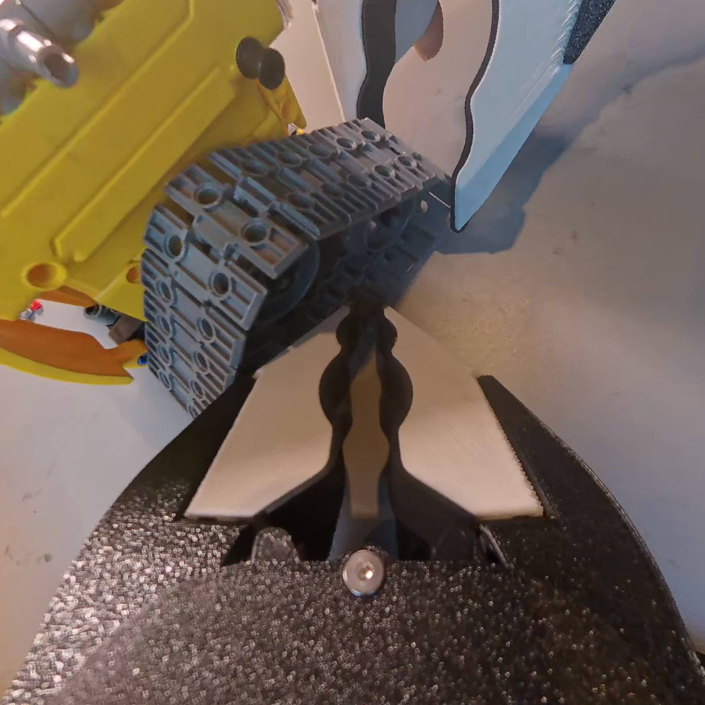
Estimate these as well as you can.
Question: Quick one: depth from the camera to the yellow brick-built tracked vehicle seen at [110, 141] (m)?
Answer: 0.07 metres.

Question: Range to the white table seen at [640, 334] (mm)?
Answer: 130 millimetres.

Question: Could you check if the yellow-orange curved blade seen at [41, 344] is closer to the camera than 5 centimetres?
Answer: No.

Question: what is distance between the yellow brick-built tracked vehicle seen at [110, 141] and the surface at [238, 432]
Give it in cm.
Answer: 6 centimetres.

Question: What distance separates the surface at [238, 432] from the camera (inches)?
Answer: 3 inches.

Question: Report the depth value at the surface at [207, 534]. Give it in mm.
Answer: 63 millimetres.

